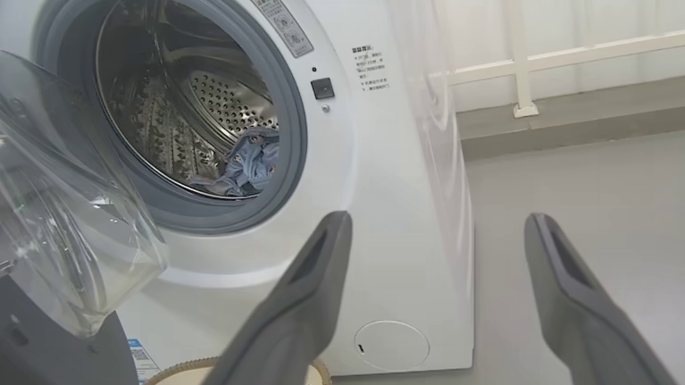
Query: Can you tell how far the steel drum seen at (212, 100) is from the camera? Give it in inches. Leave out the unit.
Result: 37.7
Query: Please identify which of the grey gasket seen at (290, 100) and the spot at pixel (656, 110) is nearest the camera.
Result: grey gasket seen at (290, 100)
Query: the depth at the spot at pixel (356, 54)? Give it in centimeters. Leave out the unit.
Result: 44.9
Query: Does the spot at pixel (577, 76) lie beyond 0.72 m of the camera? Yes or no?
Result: Yes
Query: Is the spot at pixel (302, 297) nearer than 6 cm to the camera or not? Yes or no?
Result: No
